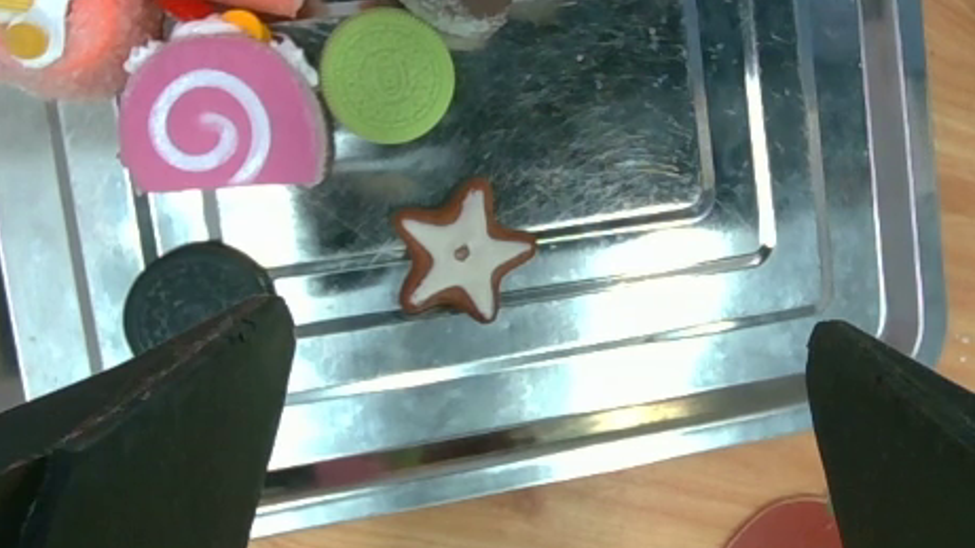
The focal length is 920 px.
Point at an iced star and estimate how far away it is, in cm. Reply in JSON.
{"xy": [470, 250], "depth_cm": 31.2}
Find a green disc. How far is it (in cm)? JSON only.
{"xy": [388, 64], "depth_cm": 30.4}
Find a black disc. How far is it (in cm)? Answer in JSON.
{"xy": [201, 280], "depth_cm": 29.3}
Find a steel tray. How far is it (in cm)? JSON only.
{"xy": [688, 117], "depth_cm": 33.6}
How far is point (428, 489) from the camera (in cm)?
31.7
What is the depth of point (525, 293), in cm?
32.9
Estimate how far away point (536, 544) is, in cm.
33.6
